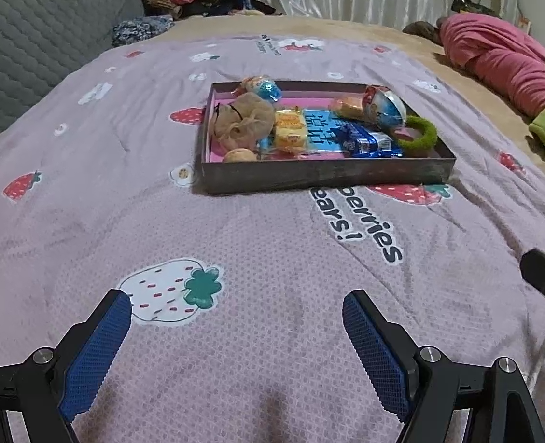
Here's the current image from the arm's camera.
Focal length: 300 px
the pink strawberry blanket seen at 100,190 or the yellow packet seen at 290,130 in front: pink strawberry blanket
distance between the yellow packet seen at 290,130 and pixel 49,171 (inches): 12.0
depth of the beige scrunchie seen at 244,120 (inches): 13.2
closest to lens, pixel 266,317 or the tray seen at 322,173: pixel 266,317
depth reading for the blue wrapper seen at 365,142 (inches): 12.9
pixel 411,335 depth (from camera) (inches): 7.2
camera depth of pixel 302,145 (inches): 13.1
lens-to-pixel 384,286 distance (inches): 8.4
